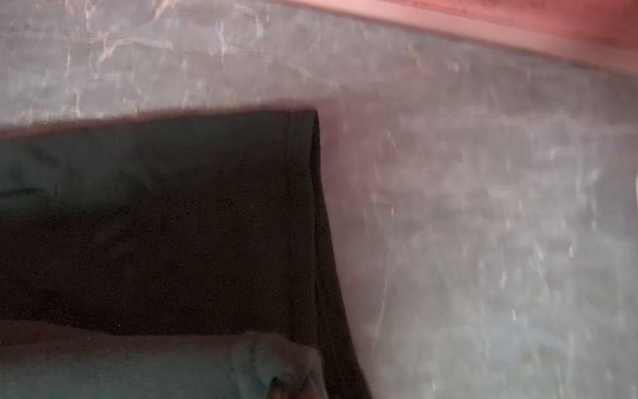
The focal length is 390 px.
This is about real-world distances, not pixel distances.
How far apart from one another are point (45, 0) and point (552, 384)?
1.827 ft

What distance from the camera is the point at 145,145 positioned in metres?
0.32

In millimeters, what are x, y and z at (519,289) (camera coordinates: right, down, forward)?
(148, 62, 311)

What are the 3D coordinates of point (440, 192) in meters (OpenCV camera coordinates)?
(0.095, -0.006, 0.325)

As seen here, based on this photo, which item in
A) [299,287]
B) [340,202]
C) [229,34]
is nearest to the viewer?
[299,287]

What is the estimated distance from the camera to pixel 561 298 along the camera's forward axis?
0.31 m

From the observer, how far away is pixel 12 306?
0.30 m

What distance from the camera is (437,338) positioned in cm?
30.7

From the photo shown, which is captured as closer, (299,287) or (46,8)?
(299,287)

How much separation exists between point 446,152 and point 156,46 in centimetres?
28.2

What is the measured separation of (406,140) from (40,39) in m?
0.37

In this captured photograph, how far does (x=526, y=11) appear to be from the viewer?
1.126ft

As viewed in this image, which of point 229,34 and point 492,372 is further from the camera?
point 229,34

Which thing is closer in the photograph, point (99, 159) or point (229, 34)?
point (99, 159)

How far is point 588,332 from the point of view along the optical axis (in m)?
0.30

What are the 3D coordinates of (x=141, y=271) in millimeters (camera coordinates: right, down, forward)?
(-147, 55, 309)

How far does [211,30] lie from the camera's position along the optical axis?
359 mm

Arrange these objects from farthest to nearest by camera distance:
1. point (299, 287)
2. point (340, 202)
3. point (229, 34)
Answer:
point (229, 34)
point (340, 202)
point (299, 287)

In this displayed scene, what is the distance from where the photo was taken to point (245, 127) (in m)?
0.32

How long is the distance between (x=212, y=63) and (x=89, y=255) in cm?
19.3

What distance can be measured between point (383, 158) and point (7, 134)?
35.7 cm

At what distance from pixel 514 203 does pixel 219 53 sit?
0.28 meters

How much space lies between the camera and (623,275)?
0.31 m
